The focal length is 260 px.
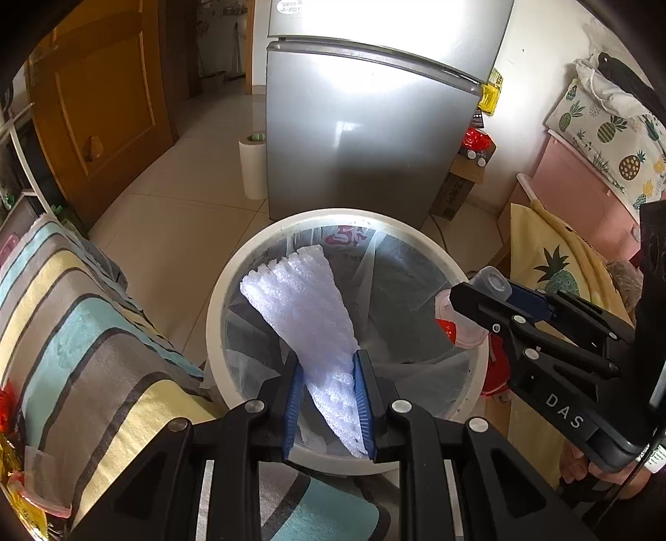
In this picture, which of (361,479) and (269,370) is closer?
(361,479)

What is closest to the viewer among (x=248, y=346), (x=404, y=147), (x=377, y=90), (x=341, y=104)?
(x=248, y=346)

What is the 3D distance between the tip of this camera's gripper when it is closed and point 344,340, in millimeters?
23

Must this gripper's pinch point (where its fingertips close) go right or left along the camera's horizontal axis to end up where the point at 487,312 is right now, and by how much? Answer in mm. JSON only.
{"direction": "right", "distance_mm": 85}

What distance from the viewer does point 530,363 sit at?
0.073 metres

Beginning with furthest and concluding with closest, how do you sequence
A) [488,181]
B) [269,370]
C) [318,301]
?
[488,181], [269,370], [318,301]

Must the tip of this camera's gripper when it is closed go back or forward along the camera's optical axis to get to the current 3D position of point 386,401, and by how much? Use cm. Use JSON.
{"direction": "back", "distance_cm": 5.0}

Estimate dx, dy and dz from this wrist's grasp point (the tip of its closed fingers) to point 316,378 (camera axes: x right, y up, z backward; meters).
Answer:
(-0.006, -0.003, 0.024)

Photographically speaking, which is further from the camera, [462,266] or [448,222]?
[448,222]

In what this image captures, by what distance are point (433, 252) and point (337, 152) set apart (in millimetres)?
450

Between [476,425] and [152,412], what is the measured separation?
0.152 metres

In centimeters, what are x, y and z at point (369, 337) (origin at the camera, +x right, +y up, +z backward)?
(6.1, -7.2, -39.0)

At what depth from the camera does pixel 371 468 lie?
5.53 inches

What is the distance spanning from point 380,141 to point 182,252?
2.346 feet

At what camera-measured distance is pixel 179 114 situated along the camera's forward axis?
1.488 m

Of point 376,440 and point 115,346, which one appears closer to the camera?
point 376,440

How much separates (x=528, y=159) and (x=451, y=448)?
1303mm

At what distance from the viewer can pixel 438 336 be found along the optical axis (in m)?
0.263

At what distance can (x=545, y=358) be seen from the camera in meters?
0.073

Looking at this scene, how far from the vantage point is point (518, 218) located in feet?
1.596

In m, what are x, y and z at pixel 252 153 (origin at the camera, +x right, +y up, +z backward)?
(-0.266, 0.473, -0.758)

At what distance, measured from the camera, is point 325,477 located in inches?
5.60

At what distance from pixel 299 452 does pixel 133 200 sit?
1.299m

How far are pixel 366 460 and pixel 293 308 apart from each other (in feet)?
0.384

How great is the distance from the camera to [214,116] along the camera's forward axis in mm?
1444

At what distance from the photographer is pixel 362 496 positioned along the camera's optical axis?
136mm

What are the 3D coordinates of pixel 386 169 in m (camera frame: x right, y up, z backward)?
(0.141, 0.304, -0.577)
